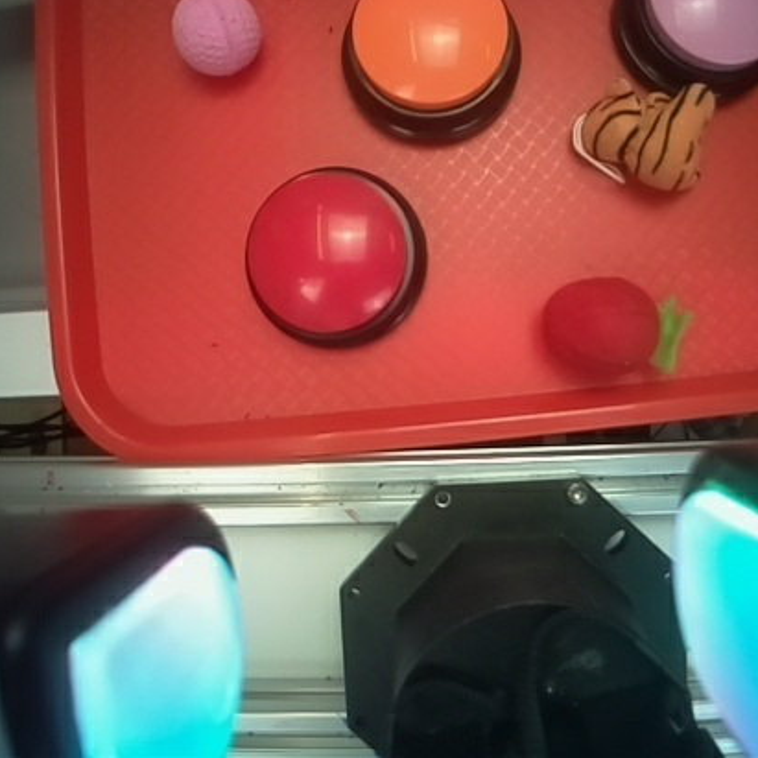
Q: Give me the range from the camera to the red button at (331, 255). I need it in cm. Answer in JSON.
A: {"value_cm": 27.1}
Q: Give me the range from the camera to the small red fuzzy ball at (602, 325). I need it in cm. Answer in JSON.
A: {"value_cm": 26.3}
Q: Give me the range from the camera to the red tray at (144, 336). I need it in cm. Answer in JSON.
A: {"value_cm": 30.1}
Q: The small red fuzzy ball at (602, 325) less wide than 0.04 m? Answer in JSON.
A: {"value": false}
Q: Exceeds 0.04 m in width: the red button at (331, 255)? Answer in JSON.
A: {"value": true}
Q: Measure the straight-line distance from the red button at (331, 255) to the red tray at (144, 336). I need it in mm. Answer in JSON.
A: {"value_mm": 112}
